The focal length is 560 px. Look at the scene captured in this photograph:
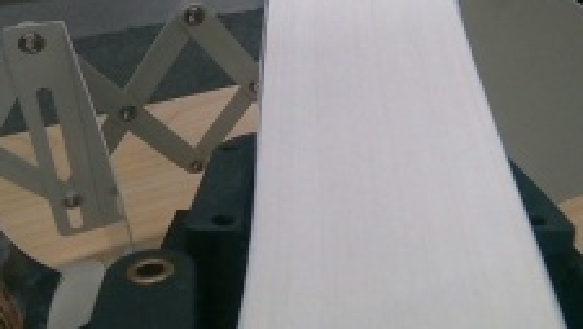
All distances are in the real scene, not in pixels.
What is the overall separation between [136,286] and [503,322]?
0.149ft

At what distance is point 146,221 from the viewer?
1.141 feet

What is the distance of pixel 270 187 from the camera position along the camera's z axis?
0.267 ft

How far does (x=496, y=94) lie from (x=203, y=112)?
212 mm

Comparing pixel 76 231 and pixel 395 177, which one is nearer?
pixel 395 177

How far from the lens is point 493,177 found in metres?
0.09

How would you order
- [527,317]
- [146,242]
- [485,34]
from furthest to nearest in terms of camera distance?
[146,242] → [485,34] → [527,317]

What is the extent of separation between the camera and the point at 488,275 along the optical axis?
7.3 centimetres

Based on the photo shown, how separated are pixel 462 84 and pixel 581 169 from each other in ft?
0.64

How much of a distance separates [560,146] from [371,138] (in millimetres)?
216

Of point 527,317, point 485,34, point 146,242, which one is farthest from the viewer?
point 146,242

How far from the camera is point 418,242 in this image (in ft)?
0.25

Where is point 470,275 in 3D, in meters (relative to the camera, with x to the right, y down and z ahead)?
(0.023, 0.014, 0.073)

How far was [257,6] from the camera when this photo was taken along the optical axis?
164.3 centimetres

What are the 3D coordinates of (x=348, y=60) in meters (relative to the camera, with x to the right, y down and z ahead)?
(0.011, -0.020, 0.105)

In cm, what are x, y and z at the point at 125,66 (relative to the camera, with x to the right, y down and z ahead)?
(-41.3, -24.6, 139.2)

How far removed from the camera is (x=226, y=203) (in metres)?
0.09

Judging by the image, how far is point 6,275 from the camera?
270 millimetres

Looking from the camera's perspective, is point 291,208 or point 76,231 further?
point 76,231

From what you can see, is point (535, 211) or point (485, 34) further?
point (485, 34)

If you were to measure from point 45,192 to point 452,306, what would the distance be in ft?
0.84

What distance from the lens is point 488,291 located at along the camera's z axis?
0.07m

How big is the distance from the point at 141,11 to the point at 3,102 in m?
1.41
